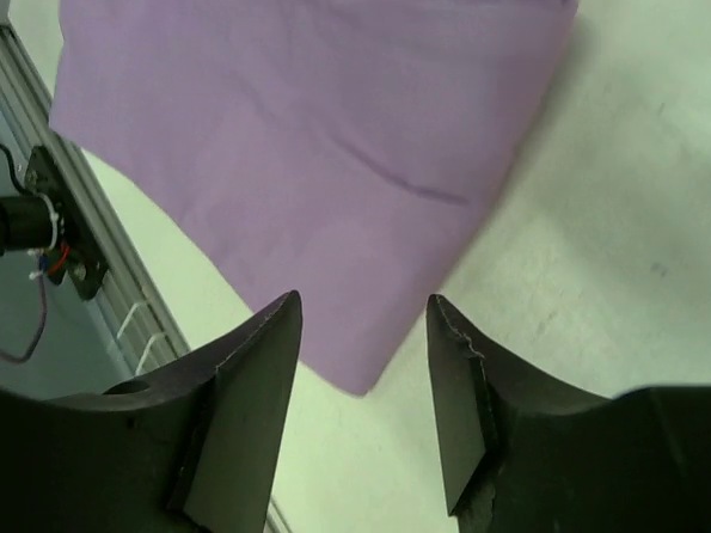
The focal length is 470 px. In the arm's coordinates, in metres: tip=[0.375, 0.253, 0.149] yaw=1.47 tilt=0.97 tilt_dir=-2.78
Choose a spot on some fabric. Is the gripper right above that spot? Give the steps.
Fabric: at (323, 115)
Going straight down, the gripper lands at: (498, 273)
Offset right in the image ≈ -0.107 m
Offset up in the image ≈ 0.094 m
Image right, in the arm's axes = (cos(yaw), sin(yaw)) = (cos(1.47), sin(1.47)) = (0.101, 0.995)
Image up, in the arm's axes = (-sin(yaw), cos(yaw)) = (-0.995, 0.101)
Move = offset right × image right + offset up × image up = -0.107 × (0.101, 0.995) + 0.094 × (-0.995, 0.101) = (-0.104, -0.097) m
Goal = tip + move = (0.375, 0.253) + (-0.104, -0.097) = (0.271, 0.156) m
Distance to move = √((-0.104)² + (-0.097)²) = 0.142 m
Lined up (within 0.02 m)? 0.142 ≥ 0.02, so no
